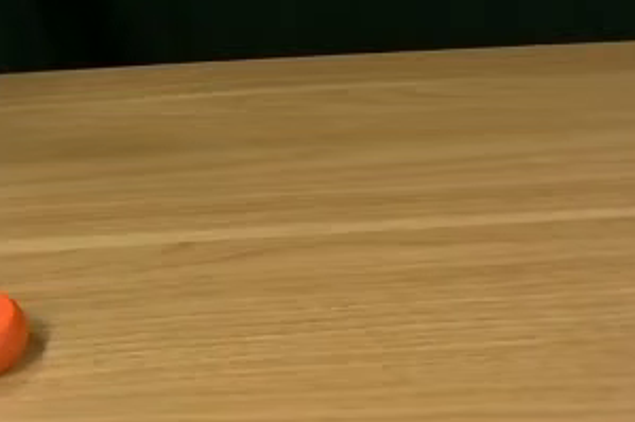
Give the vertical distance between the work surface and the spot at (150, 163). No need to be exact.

0.00 m.

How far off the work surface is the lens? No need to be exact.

0.23 m.

